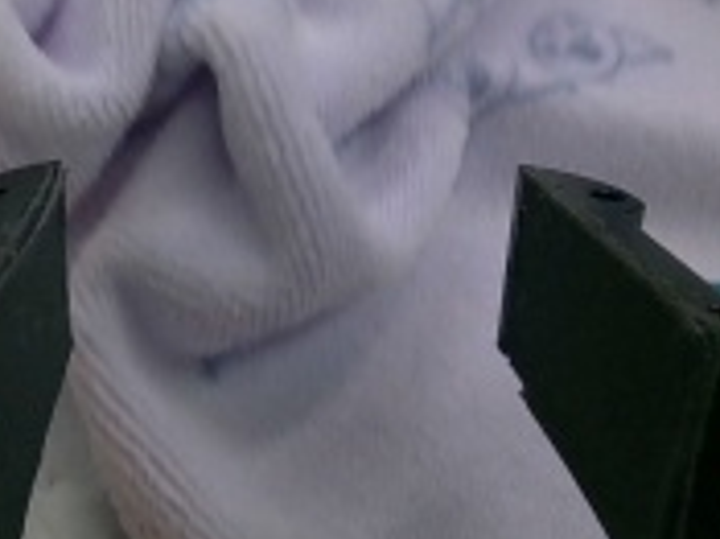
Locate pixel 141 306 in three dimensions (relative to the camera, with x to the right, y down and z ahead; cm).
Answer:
(-2.4, 0.4, 9.7)

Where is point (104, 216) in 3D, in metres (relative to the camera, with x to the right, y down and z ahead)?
(-0.030, -0.006, 0.102)

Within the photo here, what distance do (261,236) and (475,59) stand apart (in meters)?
0.070

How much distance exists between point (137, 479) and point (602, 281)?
2.03 inches

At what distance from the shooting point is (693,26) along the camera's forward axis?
18.5 centimetres

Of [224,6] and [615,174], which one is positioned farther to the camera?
[615,174]

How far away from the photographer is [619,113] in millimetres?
158

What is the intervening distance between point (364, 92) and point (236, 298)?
38 millimetres

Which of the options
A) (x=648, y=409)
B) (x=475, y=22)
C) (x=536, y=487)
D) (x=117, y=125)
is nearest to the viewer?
(x=648, y=409)

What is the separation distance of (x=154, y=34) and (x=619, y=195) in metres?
0.054

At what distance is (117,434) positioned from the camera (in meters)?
0.093

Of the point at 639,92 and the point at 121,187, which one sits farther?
the point at 639,92

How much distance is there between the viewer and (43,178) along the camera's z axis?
0.085 m

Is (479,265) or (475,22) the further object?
(475,22)

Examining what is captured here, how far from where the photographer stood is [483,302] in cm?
12.6

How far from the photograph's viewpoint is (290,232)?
0.100 meters

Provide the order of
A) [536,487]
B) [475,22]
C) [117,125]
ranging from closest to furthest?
1. [117,125]
2. [536,487]
3. [475,22]

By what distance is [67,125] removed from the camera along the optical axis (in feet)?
0.320

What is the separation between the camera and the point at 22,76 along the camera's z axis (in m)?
0.096

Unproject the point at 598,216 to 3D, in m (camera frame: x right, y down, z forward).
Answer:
(0.022, -0.005, 0.089)

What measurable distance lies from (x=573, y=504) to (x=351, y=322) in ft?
0.133

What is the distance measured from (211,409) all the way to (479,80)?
0.079 metres

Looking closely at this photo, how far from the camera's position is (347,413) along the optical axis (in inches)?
4.21
